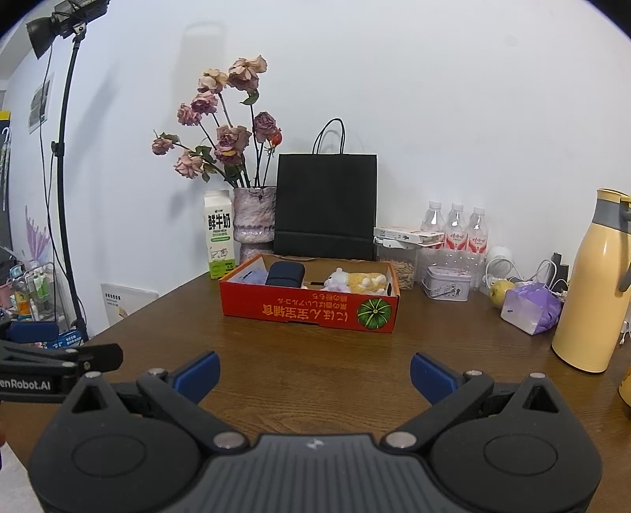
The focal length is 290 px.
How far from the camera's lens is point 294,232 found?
72.9cm

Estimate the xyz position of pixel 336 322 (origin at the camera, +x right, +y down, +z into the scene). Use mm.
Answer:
(36, 67, 511)

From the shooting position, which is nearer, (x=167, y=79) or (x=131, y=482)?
(x=131, y=482)

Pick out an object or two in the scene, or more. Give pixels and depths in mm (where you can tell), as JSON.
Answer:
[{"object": "purple pack", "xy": [531, 308], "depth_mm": 476}, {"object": "tin", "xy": [448, 283], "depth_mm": 640}, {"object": "plush bear", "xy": [355, 281]}, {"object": "shallow red cardboard box", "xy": [308, 312], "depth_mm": 514}, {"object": "pear", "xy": [499, 293], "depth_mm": 575}, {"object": "brown wooden table", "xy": [316, 355], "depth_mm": 432}]

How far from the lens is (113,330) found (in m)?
0.461

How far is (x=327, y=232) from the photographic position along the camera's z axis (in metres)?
0.707

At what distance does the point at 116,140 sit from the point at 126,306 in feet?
2.409

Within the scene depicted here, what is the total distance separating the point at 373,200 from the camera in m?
0.644

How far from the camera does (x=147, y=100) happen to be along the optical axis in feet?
2.672

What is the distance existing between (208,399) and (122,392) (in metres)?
0.284

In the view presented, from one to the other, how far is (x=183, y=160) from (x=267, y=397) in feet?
1.889

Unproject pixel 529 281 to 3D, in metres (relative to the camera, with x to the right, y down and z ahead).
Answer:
(0.608, -0.010, 0.676)

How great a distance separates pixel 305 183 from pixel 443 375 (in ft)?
2.151

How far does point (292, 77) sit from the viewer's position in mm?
694

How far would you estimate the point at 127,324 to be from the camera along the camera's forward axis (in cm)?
49.2

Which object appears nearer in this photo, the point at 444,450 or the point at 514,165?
the point at 444,450

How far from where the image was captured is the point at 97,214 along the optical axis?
103.5 centimetres

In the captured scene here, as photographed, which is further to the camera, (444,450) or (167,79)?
(167,79)
